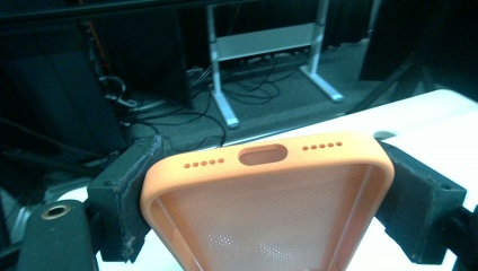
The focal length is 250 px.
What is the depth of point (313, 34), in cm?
163.4
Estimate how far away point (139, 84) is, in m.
1.501
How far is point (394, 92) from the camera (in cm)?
151.3
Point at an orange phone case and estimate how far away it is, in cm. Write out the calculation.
Position in the image: (265, 198)
Endpoints: (140, 200), (381, 200)
Span in pixels = 381 − 140 = 241 px
Actual span ≈ 7.4 cm
Distance = focal length × actual span / span in pixels = 250 × 7.4 / 241 = 7.7 cm
